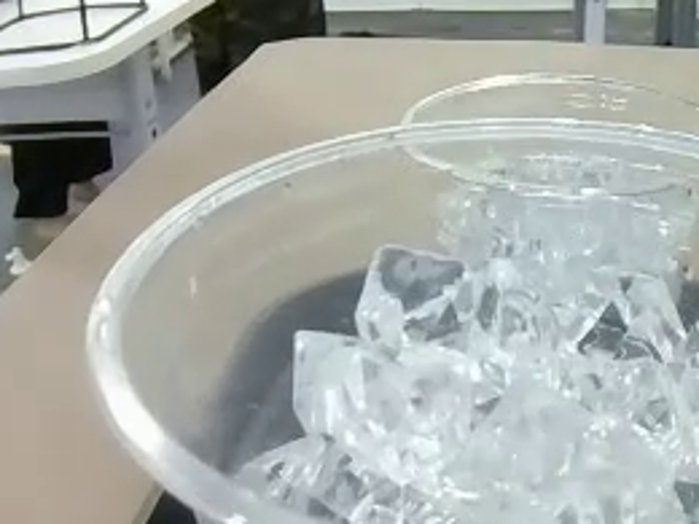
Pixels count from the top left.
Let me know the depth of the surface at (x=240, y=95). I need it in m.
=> 0.644 metres.
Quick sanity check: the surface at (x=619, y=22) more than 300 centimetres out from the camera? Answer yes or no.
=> Yes.
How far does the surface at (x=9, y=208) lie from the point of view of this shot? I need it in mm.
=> 2562 millimetres.
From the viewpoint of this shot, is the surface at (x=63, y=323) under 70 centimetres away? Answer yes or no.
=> Yes.
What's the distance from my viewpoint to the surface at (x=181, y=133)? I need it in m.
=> 0.587 metres.
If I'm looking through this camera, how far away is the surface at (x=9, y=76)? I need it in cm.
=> 73.3 centimetres.
